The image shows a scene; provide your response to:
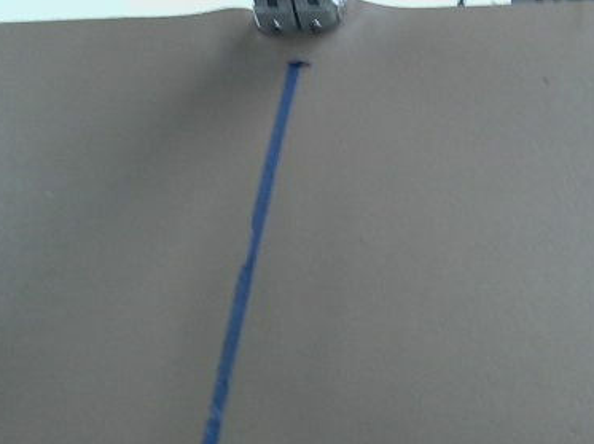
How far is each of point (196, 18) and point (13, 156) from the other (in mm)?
207

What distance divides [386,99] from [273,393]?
25.3 cm

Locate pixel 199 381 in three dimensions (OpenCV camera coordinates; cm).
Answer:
(-6.3, 10.3, 47.2)

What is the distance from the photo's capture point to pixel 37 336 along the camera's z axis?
0.522 m

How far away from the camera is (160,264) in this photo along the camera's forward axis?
1.757 feet

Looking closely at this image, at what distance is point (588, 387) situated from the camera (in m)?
0.415

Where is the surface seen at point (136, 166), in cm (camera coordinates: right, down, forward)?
(-13.0, -4.5, 60.0)

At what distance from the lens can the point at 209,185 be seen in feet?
1.872

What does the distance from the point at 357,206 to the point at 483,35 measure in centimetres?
18.6

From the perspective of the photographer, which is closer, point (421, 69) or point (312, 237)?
point (312, 237)

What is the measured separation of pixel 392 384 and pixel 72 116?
0.382 meters

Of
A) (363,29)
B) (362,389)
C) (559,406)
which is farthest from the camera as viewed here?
(363,29)

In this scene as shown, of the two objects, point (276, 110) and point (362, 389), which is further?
point (276, 110)

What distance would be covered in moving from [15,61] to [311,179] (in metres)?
0.351

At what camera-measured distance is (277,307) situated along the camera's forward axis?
492mm

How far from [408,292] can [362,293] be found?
0.030 m

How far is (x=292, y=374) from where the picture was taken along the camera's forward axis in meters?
0.460

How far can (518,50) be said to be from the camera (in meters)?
0.580

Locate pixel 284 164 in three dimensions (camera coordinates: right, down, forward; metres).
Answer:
(-0.010, -0.044, 0.565)

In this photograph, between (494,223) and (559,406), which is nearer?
(559,406)

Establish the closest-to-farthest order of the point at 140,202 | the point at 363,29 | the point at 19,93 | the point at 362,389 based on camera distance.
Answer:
1. the point at 362,389
2. the point at 140,202
3. the point at 363,29
4. the point at 19,93

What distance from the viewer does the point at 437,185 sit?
0.523 metres

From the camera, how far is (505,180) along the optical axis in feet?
1.681
